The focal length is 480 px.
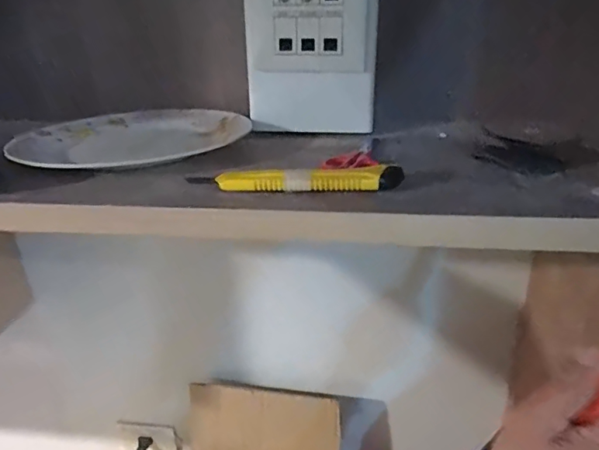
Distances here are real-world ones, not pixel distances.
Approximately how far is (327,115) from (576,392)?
1.149ft

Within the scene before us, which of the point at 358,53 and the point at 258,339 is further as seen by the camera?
the point at 258,339

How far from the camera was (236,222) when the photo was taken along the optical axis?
34.4cm

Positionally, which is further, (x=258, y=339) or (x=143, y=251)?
(x=258, y=339)

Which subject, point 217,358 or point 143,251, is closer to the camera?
point 143,251

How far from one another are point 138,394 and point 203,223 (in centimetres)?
82.8

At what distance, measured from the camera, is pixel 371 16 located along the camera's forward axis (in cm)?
47.4

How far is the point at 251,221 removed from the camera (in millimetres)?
342

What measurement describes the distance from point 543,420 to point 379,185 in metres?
0.187

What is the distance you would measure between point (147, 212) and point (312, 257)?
1.370 feet

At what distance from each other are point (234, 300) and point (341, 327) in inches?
7.16

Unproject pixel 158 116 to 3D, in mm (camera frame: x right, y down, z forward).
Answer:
(-178, -137, 606)

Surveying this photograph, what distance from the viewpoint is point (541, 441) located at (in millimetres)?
279

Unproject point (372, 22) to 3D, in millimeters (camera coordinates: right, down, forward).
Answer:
(73, -201, 477)

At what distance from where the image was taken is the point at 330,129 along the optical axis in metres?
0.529

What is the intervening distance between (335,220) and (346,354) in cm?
53.2

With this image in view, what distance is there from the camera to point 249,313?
2.637 feet

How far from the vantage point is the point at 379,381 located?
811mm

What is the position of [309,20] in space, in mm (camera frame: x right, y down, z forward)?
(10, -203, 477)

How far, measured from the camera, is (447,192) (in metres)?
0.372

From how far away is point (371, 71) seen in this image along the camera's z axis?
0.498m

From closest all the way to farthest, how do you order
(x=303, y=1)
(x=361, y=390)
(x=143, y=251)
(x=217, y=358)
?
(x=303, y=1)
(x=143, y=251)
(x=361, y=390)
(x=217, y=358)

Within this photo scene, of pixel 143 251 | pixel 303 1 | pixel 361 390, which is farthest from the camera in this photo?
pixel 361 390
